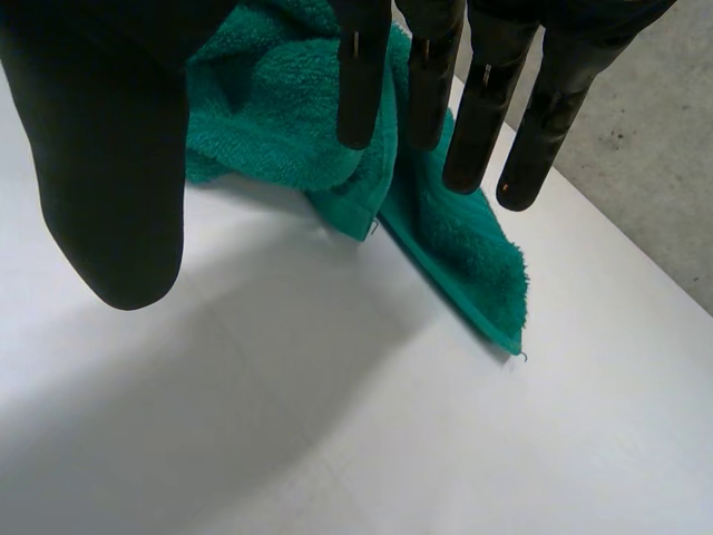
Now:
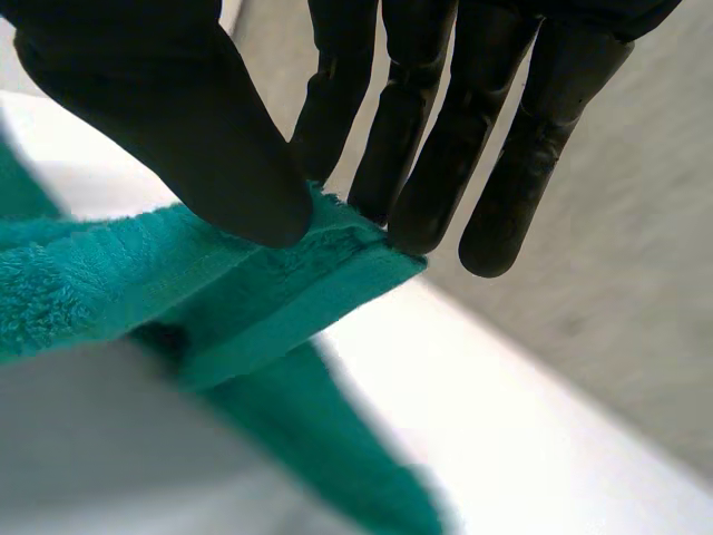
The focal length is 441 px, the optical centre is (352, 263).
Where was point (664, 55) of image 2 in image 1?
out of view
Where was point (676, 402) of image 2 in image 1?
[681, 232]
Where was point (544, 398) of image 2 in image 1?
[552, 203]
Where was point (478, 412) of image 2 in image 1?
[486, 192]
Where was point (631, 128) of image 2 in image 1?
out of view
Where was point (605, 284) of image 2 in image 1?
[647, 102]
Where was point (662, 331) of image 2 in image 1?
[692, 158]
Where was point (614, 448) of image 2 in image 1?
[608, 256]
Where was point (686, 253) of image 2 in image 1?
out of view
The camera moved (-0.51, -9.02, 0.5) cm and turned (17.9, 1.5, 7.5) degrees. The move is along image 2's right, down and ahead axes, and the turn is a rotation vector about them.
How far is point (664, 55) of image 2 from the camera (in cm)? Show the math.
In image 1: out of view, so can't triangulate
Depth ≈ 49.2 cm
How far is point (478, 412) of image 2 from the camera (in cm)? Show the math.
In image 1: (486, 192)
Lens distortion: small
Without the rotation = (486, 192) rotated by (-17.9, -1.5, -7.5) degrees = (471, 315)
Parallax in y = 315 - 412 = -97 px
Pixels from centre = 315 - 263 = 52 px
Depth = (focal length * move down - pixels from centre * move ahead) / parallax = (441 * (-9.02) - 52 * 0.5) / (-97) = (-3977.82 - 26) / (-97) = -4003.82 / (-97) = 41.3 cm
